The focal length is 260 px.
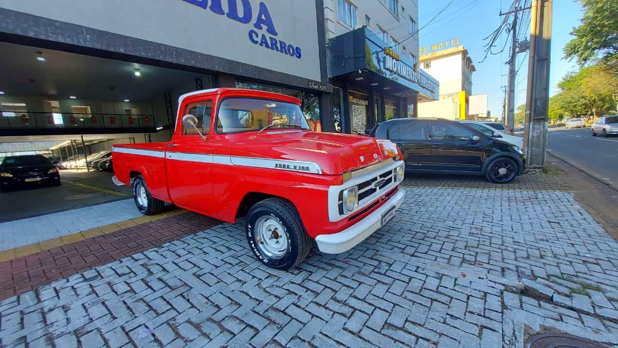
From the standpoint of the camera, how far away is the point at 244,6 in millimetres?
8406

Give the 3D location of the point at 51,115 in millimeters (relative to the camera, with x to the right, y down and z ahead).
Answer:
(-15394, -3506, 15336)

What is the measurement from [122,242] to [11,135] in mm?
16638

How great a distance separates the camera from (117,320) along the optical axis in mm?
2279

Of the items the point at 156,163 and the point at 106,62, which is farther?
the point at 106,62

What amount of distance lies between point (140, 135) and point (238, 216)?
1919cm

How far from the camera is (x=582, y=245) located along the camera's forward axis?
3285 millimetres

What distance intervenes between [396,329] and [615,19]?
32.0 meters

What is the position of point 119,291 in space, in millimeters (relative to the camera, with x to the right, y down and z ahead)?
(-2001, 1238, 2703)

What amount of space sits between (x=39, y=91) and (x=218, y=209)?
16767mm

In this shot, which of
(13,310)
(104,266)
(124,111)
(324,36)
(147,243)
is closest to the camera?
(13,310)

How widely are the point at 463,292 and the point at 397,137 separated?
5799 millimetres

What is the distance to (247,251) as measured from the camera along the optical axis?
3529 millimetres

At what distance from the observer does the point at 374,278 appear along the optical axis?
9.11 ft

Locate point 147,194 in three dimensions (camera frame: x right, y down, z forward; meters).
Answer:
(-3.17, 0.40, 5.03)

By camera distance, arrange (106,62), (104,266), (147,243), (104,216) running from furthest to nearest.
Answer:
1. (106,62)
2. (104,216)
3. (147,243)
4. (104,266)

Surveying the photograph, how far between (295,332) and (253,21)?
943 centimetres

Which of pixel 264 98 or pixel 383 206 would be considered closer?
pixel 383 206

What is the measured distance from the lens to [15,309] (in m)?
2.47

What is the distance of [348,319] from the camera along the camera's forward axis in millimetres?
2201

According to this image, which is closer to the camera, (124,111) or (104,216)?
(104,216)

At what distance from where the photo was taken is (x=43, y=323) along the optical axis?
228 cm

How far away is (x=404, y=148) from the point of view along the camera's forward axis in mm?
7559
